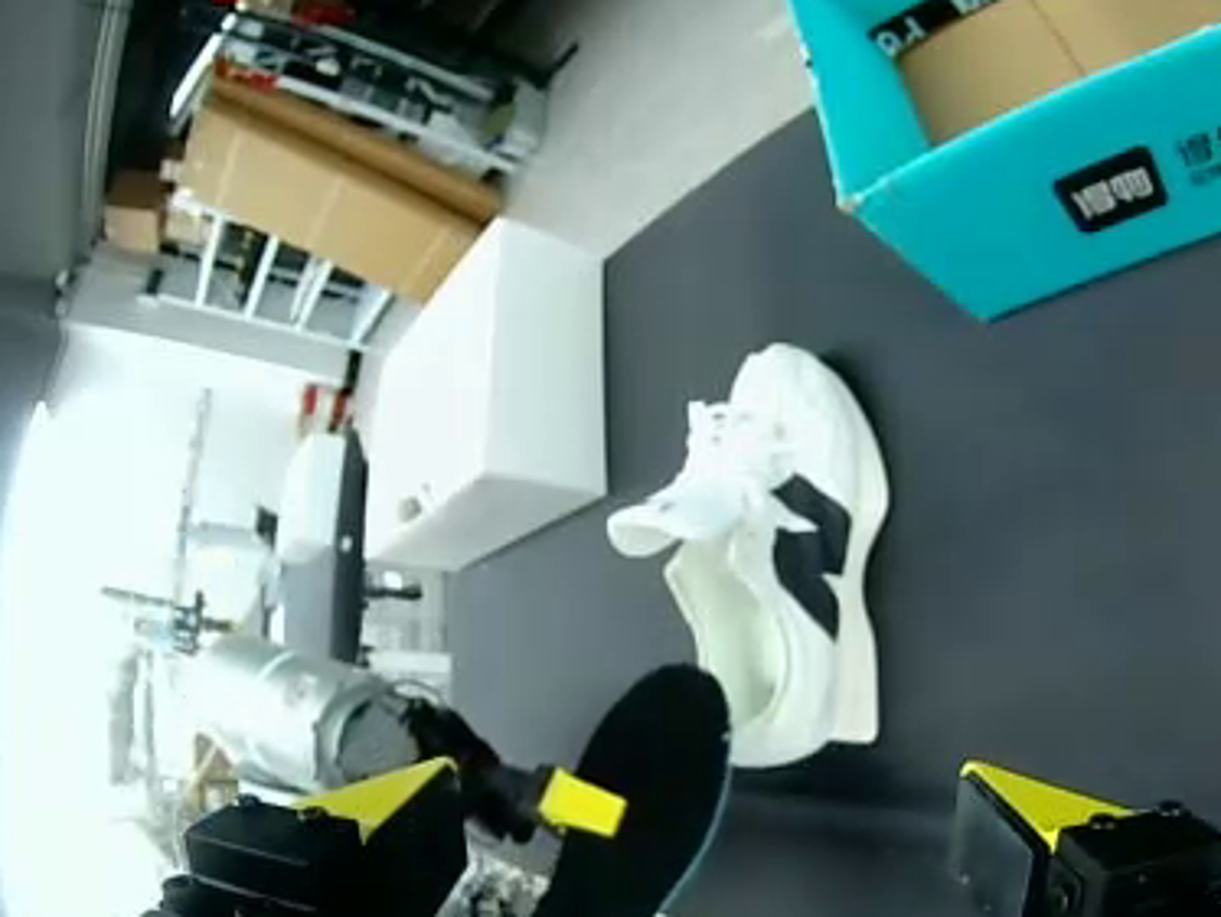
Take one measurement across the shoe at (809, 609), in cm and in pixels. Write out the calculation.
True span: about 24.9 cm
Edge pixels: (696, 404), (876, 730)
Span in the image = sqrt((876 - 696)^2 + (730 - 404)^2) = 372 px
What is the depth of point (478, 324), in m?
0.67
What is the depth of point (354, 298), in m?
4.83
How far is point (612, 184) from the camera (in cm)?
246.1
